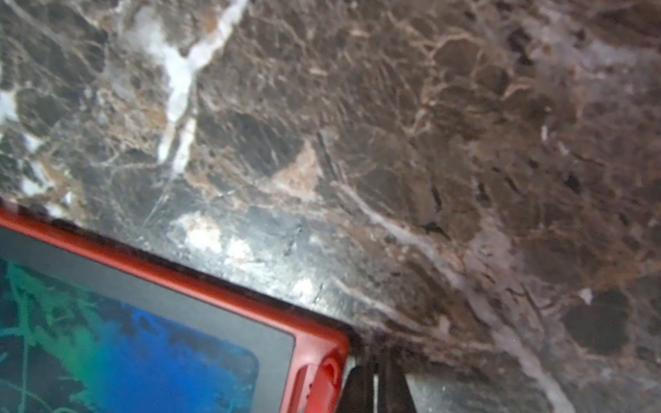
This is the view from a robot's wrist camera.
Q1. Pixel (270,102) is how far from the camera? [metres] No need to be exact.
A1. 0.09 m, roughly.

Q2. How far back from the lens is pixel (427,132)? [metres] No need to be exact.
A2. It's roughly 0.08 m from the lens.

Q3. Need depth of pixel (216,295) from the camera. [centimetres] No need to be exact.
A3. Close to 11 cm.

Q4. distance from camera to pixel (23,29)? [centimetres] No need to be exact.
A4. I'd estimate 11 cm.

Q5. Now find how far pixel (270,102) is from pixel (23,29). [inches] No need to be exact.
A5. My estimate is 3 in.

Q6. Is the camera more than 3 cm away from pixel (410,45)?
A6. Yes

